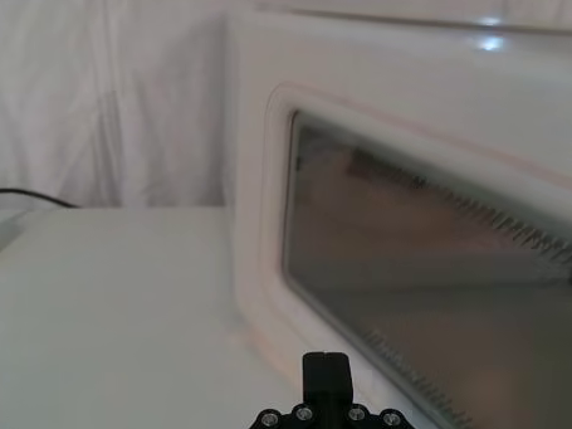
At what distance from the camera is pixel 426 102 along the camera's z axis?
212mm

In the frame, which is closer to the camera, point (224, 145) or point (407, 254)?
point (407, 254)

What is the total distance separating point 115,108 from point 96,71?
5.1cm

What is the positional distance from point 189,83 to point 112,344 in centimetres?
36.7

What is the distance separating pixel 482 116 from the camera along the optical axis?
0.191m

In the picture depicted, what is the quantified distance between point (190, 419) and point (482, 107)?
265 mm

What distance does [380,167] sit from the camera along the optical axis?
253 millimetres

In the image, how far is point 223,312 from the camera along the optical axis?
17.34 inches

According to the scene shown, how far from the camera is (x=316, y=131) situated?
0.292 metres

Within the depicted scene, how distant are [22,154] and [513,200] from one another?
0.617 m

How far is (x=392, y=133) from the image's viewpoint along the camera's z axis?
0.766 ft

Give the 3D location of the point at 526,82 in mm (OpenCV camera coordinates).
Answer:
(86, -47, 173)

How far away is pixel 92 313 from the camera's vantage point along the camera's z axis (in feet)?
1.407

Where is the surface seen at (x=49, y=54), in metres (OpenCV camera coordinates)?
(-0.286, -0.194, 0.596)

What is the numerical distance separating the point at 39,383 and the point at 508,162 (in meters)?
0.335

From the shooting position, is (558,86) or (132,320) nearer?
(558,86)

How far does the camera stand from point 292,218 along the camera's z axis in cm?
33.3

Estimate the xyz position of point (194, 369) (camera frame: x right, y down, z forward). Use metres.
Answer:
(-0.068, 0.114, 0.375)

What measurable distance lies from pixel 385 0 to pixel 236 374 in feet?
1.684

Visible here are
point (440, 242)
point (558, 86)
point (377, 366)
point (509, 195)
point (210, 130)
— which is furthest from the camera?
point (210, 130)

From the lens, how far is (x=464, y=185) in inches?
8.24

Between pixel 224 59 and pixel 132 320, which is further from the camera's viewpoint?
pixel 224 59

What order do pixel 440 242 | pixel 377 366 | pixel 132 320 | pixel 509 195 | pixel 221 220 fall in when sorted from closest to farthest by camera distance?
1. pixel 509 195
2. pixel 440 242
3. pixel 377 366
4. pixel 132 320
5. pixel 221 220
